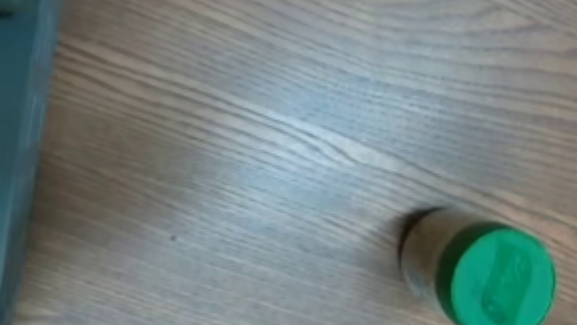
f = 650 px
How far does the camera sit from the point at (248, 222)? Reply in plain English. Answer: In camera coordinates, the point at (248, 222) has a depth of 41.9 centimetres.
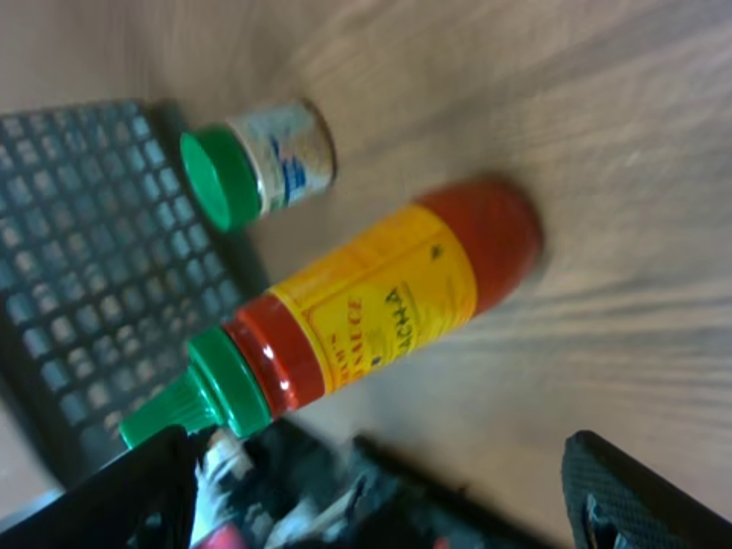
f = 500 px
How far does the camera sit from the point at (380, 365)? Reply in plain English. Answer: In camera coordinates, the point at (380, 365) has a depth of 19.4 centimetres.
